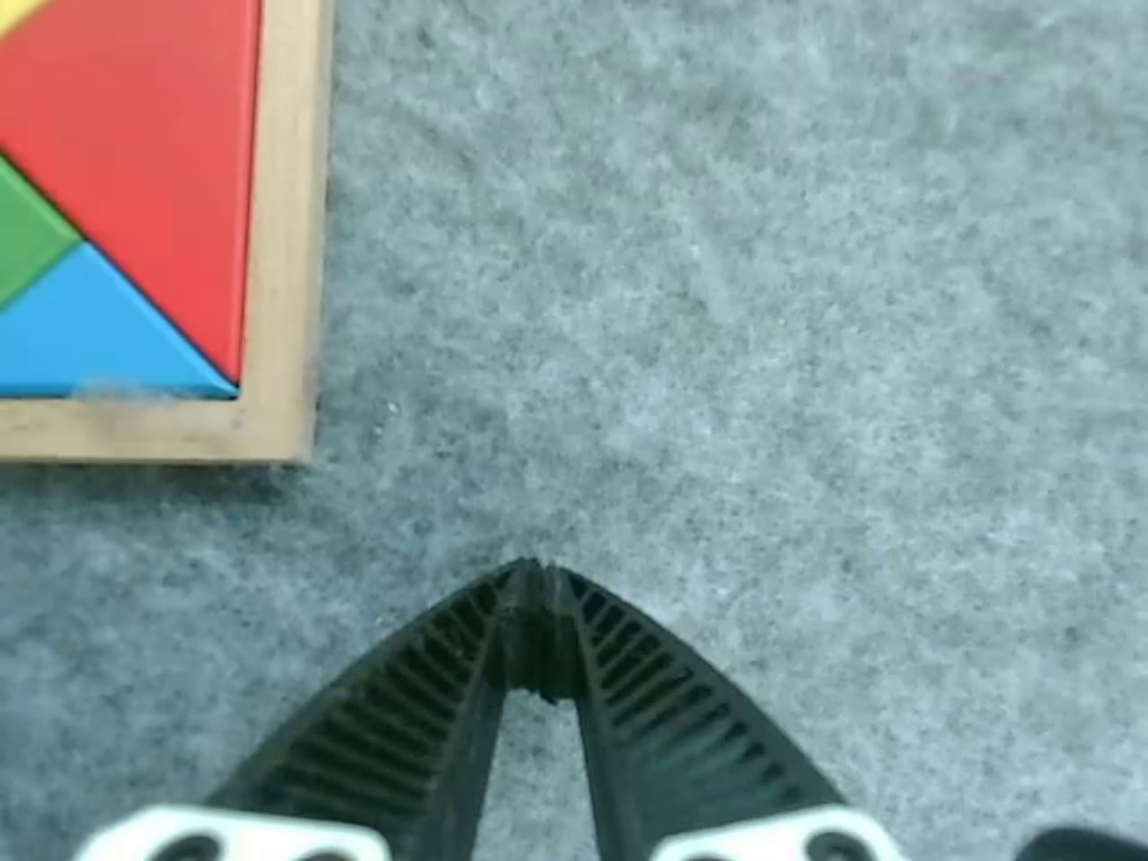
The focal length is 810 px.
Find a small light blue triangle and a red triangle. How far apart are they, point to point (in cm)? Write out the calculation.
Small light blue triangle: at (81, 332), depth ≈ 12.4 cm
Red triangle: at (126, 94), depth ≈ 13.0 cm
Gap across the image ≈ 3.9 cm
Depth gap = 13.0 - 12.4 = 0.6 cm
Distance = √(gap across the image² + depth gap²) = √(3.9² + 0.6²) = 3.9 cm
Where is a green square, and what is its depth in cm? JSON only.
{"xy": [38, 234], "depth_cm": 12.5}
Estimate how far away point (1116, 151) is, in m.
0.155
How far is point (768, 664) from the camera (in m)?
0.135
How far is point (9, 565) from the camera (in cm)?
12.7
